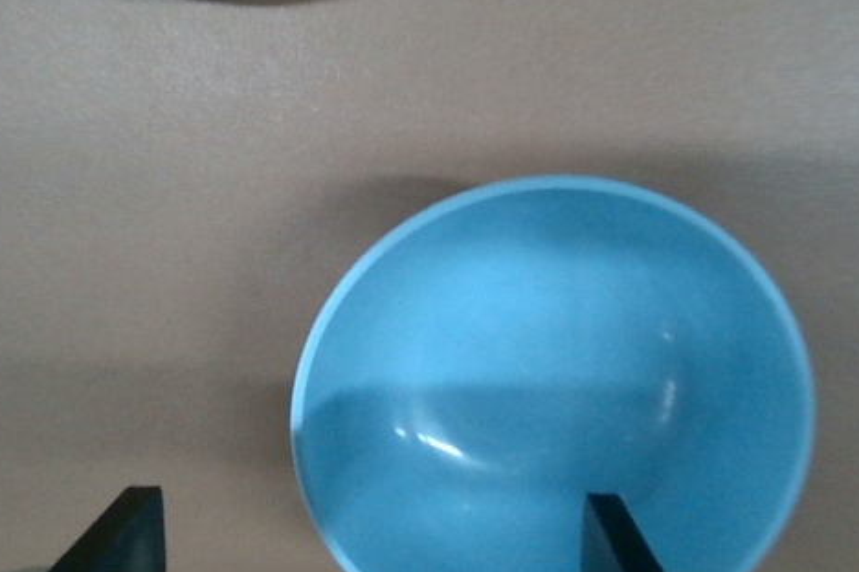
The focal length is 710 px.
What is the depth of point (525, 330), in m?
0.234
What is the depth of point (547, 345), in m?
0.235
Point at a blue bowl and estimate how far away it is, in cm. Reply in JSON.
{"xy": [553, 338], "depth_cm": 23.4}
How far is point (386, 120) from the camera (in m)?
0.225
